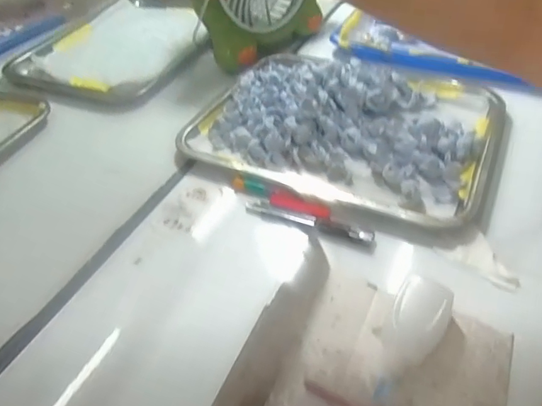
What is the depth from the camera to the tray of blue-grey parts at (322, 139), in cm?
59.1
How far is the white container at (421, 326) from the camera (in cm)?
37.9
